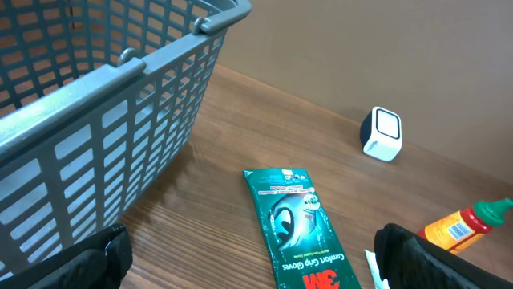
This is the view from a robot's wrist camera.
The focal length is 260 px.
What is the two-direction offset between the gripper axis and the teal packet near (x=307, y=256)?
Right 7.7 centimeters and down 26.0 centimeters
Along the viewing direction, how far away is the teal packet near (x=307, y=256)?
Roughly 40.2 centimeters
